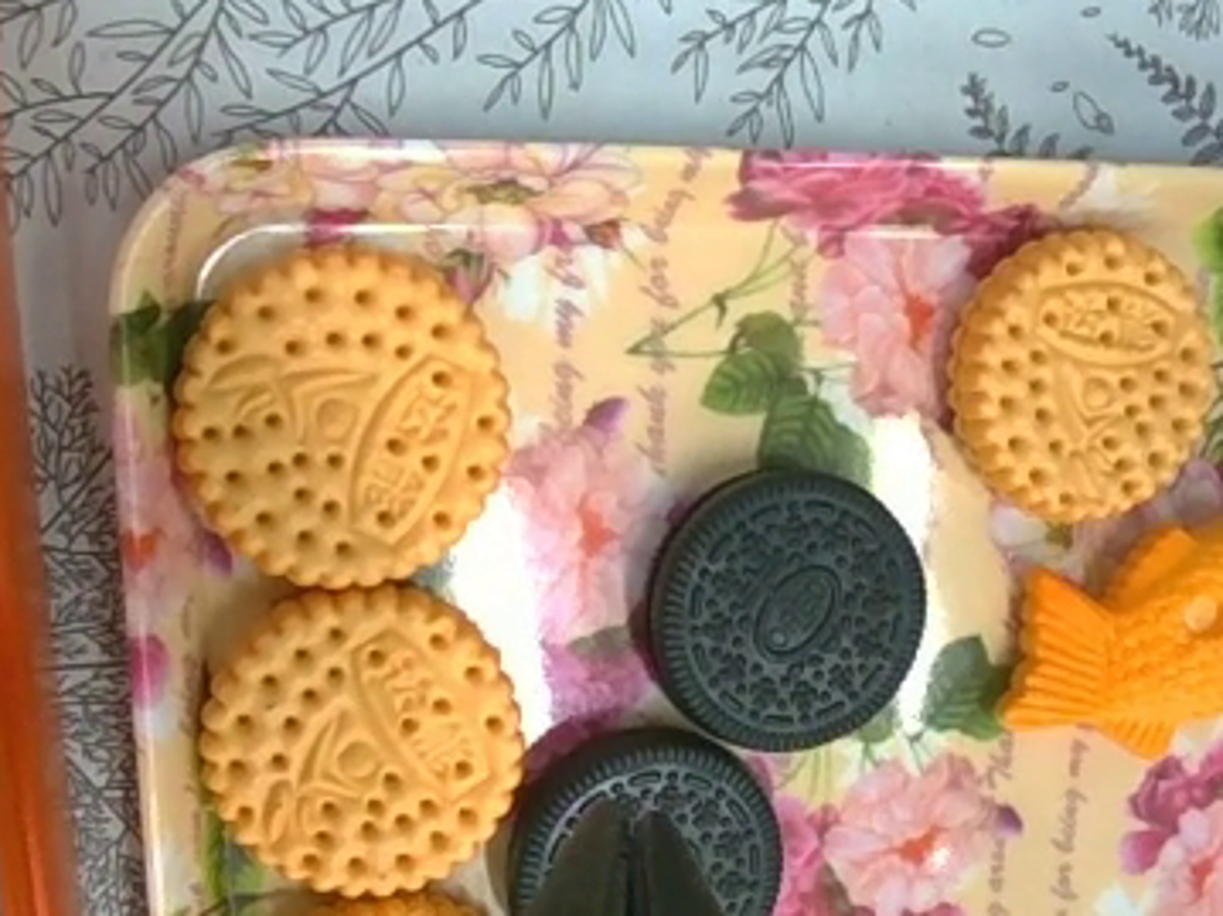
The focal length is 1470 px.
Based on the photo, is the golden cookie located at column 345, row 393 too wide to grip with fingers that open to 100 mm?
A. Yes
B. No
B
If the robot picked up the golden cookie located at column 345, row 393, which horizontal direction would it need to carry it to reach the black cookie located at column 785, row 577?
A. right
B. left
A
